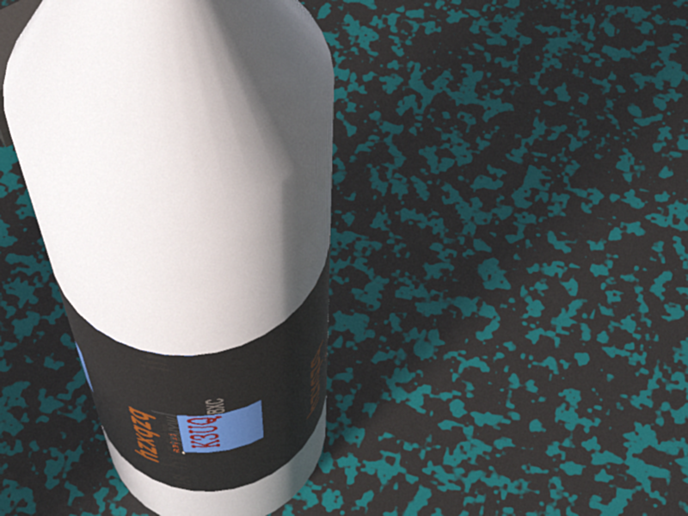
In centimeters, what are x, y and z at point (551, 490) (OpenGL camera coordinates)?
(8.2, -9.2, -58.5)

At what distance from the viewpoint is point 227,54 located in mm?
355

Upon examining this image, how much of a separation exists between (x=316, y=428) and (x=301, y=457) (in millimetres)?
12

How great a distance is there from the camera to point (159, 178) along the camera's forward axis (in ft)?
1.20

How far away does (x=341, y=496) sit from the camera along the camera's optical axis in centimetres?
58.2

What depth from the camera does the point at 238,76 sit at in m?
0.36

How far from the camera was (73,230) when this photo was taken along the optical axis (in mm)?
391

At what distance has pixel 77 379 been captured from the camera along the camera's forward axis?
1.985 ft

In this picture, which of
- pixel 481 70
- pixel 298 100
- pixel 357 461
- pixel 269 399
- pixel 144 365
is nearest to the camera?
pixel 298 100

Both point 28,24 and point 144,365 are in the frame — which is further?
point 144,365

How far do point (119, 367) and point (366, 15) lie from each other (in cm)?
29.4

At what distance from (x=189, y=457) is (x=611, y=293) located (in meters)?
0.21

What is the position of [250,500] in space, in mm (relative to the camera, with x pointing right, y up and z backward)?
(-35, -91, -556)

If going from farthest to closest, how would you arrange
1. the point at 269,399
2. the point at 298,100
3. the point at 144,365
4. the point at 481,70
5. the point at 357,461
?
the point at 481,70 > the point at 357,461 > the point at 269,399 > the point at 144,365 > the point at 298,100

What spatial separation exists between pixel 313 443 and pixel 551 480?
99mm

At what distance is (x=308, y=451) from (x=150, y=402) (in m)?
0.10

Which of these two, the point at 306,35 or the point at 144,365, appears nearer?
the point at 306,35

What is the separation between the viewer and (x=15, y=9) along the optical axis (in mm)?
648

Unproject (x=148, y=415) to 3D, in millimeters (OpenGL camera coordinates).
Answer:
(-65, -52, -486)

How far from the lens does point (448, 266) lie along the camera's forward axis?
0.64 meters

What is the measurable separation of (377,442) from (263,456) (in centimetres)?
8.1

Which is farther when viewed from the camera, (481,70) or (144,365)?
(481,70)

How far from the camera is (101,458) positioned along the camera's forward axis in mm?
588
